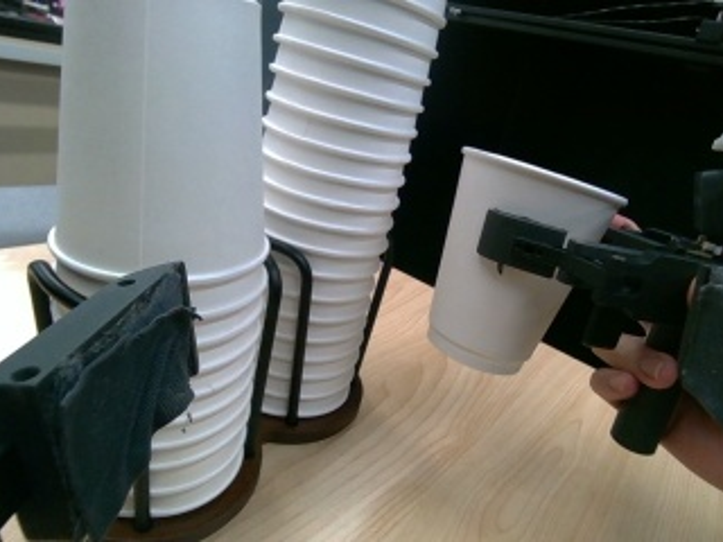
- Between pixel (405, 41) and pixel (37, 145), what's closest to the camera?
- pixel (405, 41)
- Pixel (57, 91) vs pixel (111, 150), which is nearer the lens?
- pixel (111, 150)
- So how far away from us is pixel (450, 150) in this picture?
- about 127.7 cm
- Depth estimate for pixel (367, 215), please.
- about 27.0 cm
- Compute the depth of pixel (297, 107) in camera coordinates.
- about 24.5 cm
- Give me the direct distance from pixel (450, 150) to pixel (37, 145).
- about 118.9 cm
